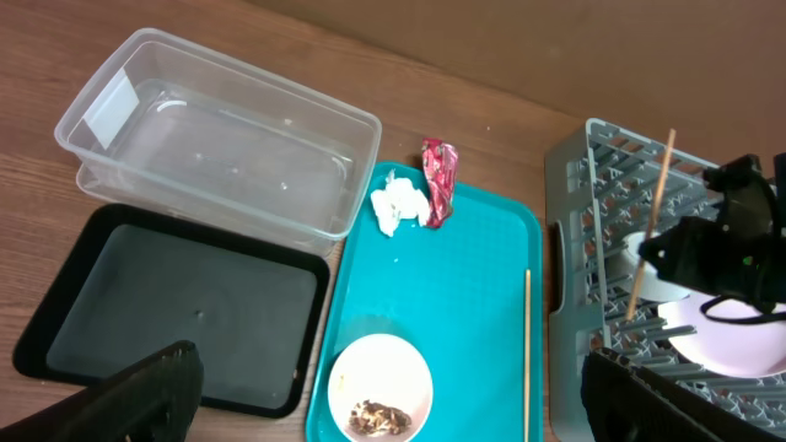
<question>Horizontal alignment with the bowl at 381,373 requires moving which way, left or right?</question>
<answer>left</answer>
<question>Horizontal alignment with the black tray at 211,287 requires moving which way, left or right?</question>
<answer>left</answer>
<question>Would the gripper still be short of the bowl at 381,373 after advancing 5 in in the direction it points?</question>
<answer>yes</answer>
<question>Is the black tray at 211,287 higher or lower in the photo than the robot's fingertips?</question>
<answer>higher</answer>
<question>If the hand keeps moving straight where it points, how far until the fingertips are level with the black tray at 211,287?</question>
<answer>12.5 in</answer>
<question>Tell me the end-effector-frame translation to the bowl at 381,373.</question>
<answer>0.6 in left, 12.0 in down, 11.0 in forward</answer>
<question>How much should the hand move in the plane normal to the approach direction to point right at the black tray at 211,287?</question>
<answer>8.5 in left, 8.1 in down</answer>
